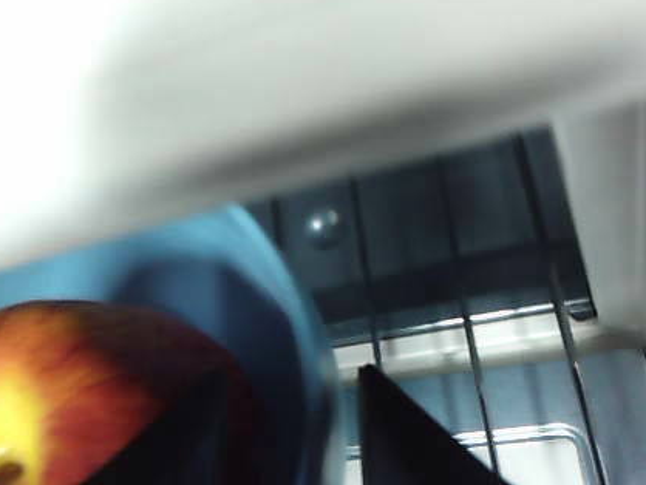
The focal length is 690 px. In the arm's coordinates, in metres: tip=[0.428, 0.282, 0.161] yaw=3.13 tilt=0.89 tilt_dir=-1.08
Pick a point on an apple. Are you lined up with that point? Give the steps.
Apple: at (45, 386)
Going straight down, the gripper lands at: (294, 390)
Error right in the image: about -0.036 m
Error up in the image: about 0.000 m
Image right, in the arm's axes = (cos(yaw), sin(yaw)) = (cos(3.13), sin(3.13)) = (-1.000, 0.012)
Image up, in the arm's axes = (-sin(yaw), cos(yaw)) = (-0.012, -1.000)
Move = error right * image right + error up * image up = -0.036 * (-1.000, 0.012) + 0.000 * (-0.012, -1.000) = (0.036, 0.000) m
Goal = tip + move = (0.428, 0.282) + (0.036, 0.000) = (0.464, 0.282) m
Distance to move = sqrt(0.036^2 + 0.000^2) = 0.036 m
Lined up (within 0.02 m)? 0.036 >= 0.02, so no
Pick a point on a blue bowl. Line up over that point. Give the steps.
Blue bowl: at (209, 267)
Going straight down, the gripper lands at: (294, 390)
Error right in the image: about -0.028 m
Error up in the image: about 0.030 m
Image right, in the arm's axes = (cos(yaw), sin(yaw)) = (cos(3.13), sin(3.13)) = (-1.000, 0.012)
Image up, in the arm's axes = (-sin(yaw), cos(yaw)) = (-0.012, -1.000)
Move = error right * image right + error up * image up = -0.028 * (-1.000, 0.012) + 0.030 * (-0.012, -1.000) = (0.028, -0.030) m
Goal = tip + move = (0.428, 0.282) + (0.028, -0.030) = (0.456, 0.252) m
Distance to move = sqrt(0.028^2 + (-0.030)^2) = 0.041 m
Lined up before moving (within 0.02 m)? 0.041 >= 0.02, so no
